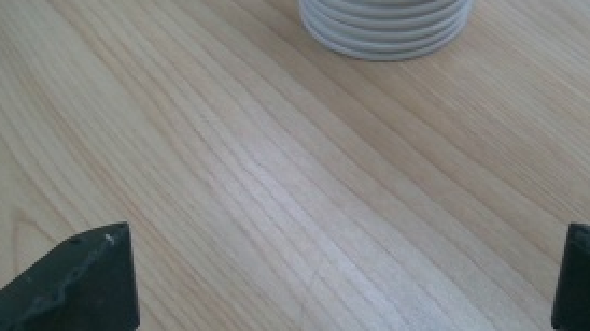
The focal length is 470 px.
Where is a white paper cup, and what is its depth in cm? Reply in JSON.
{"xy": [384, 5], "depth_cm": 16.5}
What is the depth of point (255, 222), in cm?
15.2
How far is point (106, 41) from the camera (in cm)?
20.2
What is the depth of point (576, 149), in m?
0.16
